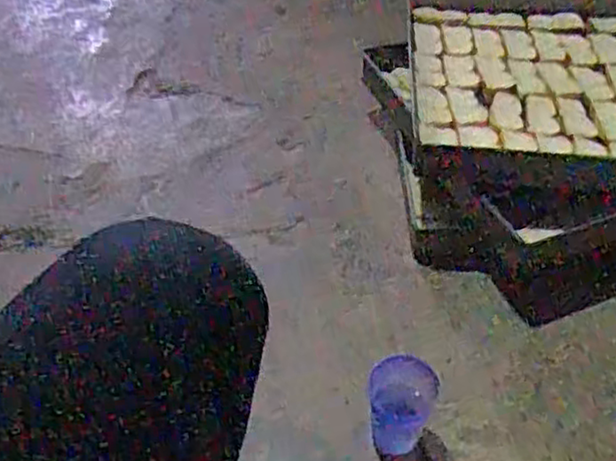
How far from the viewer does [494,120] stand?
38.23 inches

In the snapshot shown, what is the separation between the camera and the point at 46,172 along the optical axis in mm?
1151

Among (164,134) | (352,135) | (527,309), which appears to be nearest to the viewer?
(527,309)

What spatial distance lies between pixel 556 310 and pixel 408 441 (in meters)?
0.294

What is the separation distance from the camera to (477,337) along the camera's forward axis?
2.984ft

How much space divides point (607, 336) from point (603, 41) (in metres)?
0.520

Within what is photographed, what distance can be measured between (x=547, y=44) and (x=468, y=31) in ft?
0.454

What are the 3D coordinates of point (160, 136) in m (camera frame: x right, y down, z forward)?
(-0.246, -0.157, 1.191)

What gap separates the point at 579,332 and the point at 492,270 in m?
0.140

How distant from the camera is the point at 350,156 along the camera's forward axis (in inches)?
41.41

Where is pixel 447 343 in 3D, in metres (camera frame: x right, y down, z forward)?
(0.183, 0.148, 0.906)

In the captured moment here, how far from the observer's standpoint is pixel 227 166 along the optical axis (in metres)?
1.164

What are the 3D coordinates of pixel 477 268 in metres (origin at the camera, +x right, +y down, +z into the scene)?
(0.236, 0.053, 0.956)

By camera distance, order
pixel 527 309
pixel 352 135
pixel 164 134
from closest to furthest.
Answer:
pixel 527 309
pixel 352 135
pixel 164 134

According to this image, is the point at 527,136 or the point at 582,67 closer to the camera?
the point at 527,136

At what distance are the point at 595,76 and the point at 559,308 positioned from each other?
380mm

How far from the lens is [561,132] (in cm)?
98.0

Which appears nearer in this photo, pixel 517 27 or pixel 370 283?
pixel 370 283

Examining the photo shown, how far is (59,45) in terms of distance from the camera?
54.91 inches

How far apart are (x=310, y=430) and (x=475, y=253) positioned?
33.8cm

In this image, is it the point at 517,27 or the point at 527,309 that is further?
the point at 517,27

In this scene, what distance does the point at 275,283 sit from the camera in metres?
1.010

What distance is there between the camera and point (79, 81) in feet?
4.317
